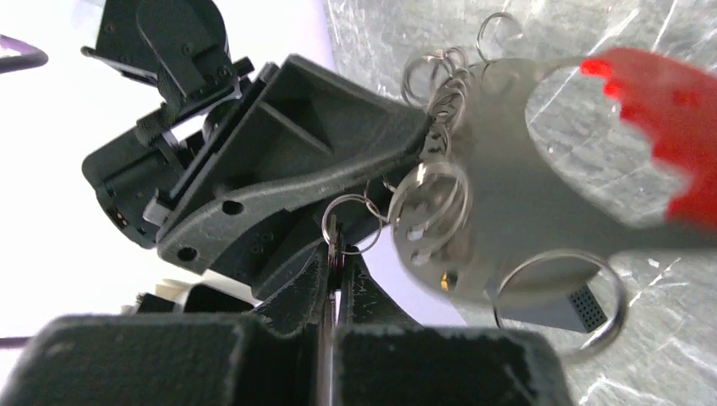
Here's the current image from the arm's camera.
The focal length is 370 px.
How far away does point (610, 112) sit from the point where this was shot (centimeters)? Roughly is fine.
about 24 cm
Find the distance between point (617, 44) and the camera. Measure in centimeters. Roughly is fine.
about 22 cm
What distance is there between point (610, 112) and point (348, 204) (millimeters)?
about 210 mm
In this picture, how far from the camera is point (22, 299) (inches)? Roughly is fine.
about 29 in
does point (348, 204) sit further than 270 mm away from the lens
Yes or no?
no
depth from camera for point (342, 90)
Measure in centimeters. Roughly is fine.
about 13 cm
